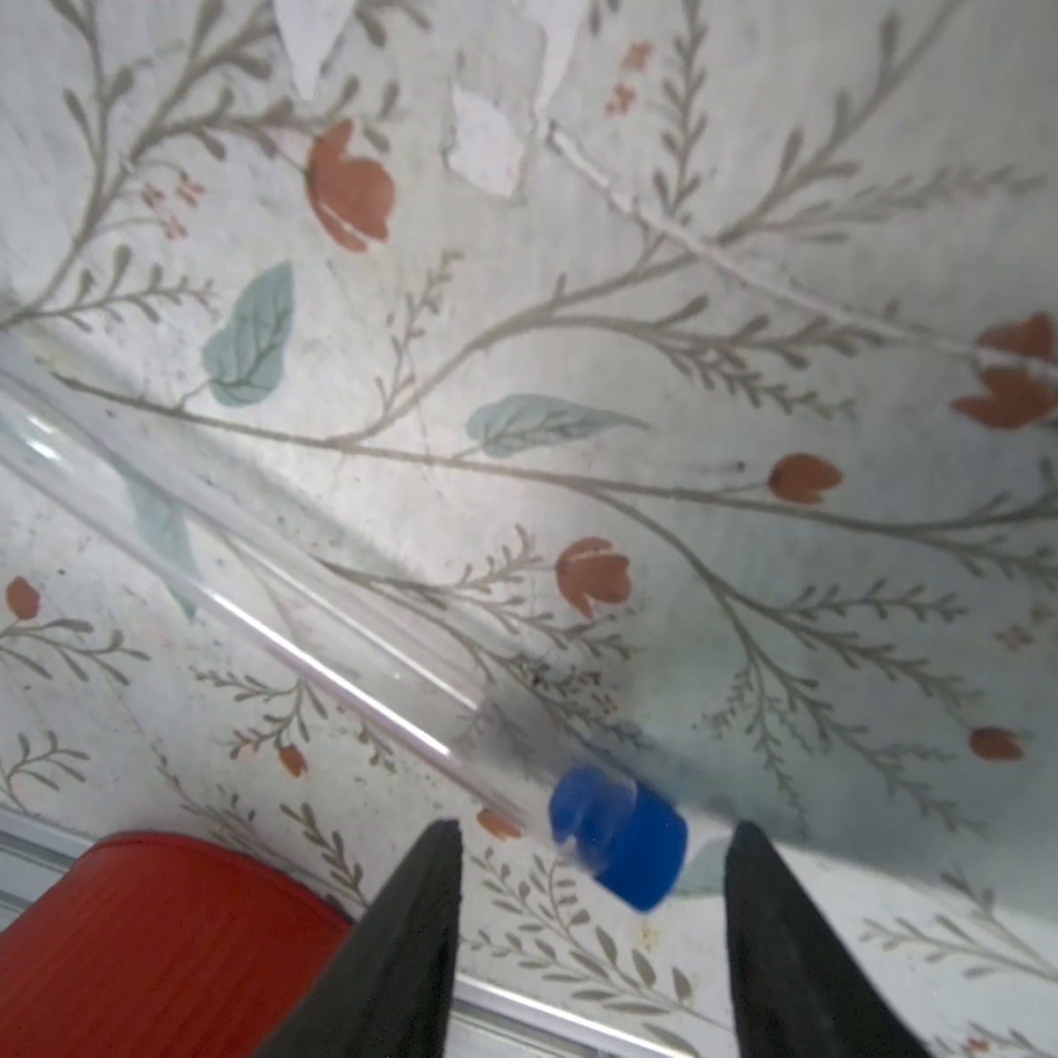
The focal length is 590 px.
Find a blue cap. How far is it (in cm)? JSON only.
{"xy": [621, 824], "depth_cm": 9.2}
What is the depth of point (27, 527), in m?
0.110
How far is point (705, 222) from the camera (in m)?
0.067
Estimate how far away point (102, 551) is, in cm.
10.8
